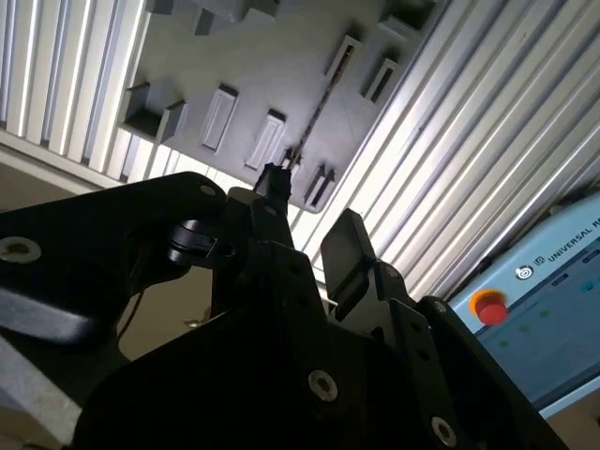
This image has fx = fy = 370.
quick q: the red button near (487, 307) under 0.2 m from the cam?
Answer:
No
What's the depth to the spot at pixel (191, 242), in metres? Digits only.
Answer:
0.100
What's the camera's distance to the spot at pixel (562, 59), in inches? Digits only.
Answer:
12.1
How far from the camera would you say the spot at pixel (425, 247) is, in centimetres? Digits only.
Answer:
39.9
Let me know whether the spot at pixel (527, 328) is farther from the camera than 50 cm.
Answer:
No
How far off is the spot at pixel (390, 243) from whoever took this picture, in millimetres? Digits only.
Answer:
398
